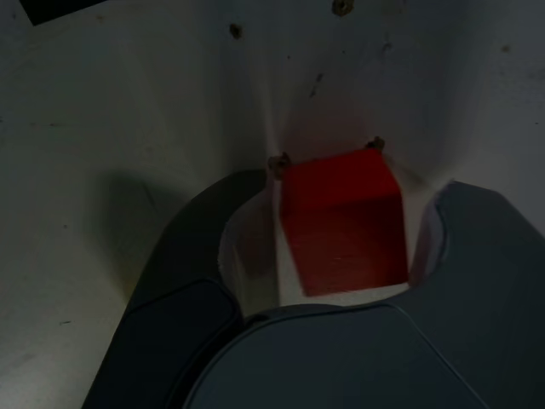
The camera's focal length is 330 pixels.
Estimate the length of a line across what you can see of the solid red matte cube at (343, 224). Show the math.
Real size: about 5.0 cm
Edge pixels: (334, 157), (352, 289)
Apparent size = sqrt((352 - 334)^2 + (289 - 157)^2) = 133 px
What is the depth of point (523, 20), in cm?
10.9
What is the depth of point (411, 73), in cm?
11.9
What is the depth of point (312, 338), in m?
0.060
